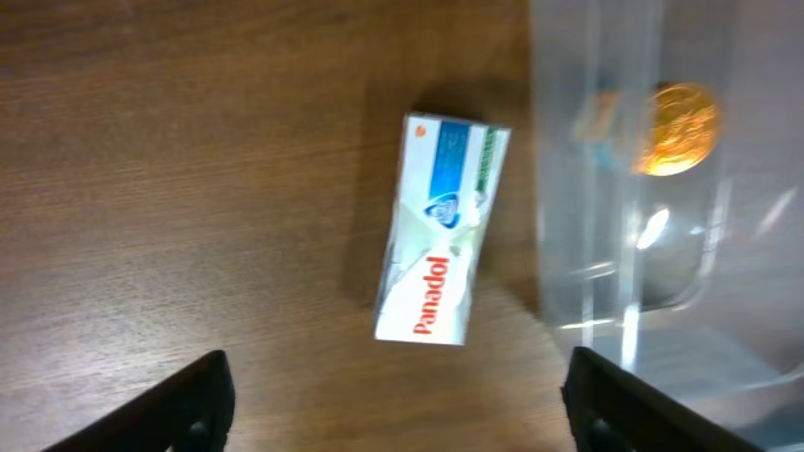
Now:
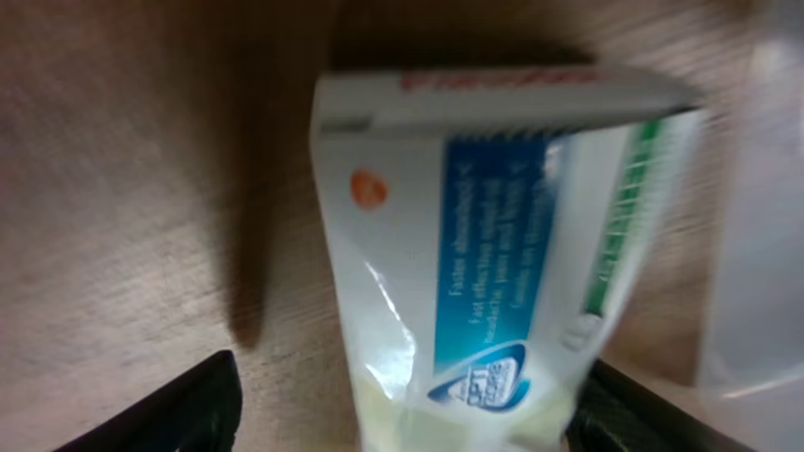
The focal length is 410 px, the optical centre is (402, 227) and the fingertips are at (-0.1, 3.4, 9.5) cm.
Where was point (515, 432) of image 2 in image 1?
[453, 243]
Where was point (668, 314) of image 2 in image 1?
[521, 260]
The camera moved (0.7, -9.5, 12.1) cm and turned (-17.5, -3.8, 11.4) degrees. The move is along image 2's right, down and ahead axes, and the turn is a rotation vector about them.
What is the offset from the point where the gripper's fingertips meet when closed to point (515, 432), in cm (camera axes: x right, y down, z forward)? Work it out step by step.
Match in image 1: (453, 243)
Lens distortion: small
Corrected for the turn = (453, 243) rotated by (17.5, 3.8, -11.4) degrees = (473, 101)
Parallax in y = 101 - 432 = -331 px
Pixels from centre = 101 - 227 = -126 px
Depth = (focal length · move down - pixels from centre · move ahead) / parallax = (410 · (-9.5) - (-126) · 12.1) / (-331) = (-3895 - (-1524.6)) / (-331) = -2370.4 / (-331) = 7.2 cm
Right of the camera = (x - centre x) · depth / focal length = (515 - 402) · 7.2 / 410 = 2.0 cm
Down from the camera = (y - centre y) · depth / focal length = (432 - 227) · 7.2 / 410 = 3.6 cm
From the fingertips = (right, down, depth) - fingertips = (2.0, 3.6, 7.2) - (-0.1, 3.4, 9.5) = (2.1, 0.2, -2.3) cm
Between the fingers? maybe
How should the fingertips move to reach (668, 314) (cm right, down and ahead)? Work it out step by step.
Match in image 1: (521, 260)
Lens distortion: small
Corrected for the turn = (521, 260) rotated by (17.5, 3.8, -11.4) degrees = (547, 104)
Parallax in y = 104 - 314 = -210 px
Pixels from centre = 104 - 227 = -123 px
Depth = (focal length · move down - pixels from centre · move ahead) / parallax = (410 · (-9.5) - (-123) · 12.1) / (-210) = (-3895 - (-1488.3)) / (-210) = -2406.7 / (-210) = 11.5 cm
Right of the camera ≈ 7.6 cm
Down from the camera ≈ 2.5 cm
From the fingertips = (right, down, depth) - fingertips = (7.6, 2.5, 11.5) - (-0.1, 3.4, 9.5) = (7.7, -0.9, 2.0) cm
Between the fingers? no
